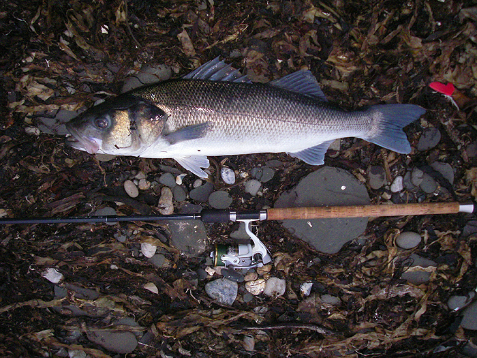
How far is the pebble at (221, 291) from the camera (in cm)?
100.9
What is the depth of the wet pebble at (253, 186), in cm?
105.5
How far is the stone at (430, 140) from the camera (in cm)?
104.6
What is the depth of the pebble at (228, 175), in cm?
103.1
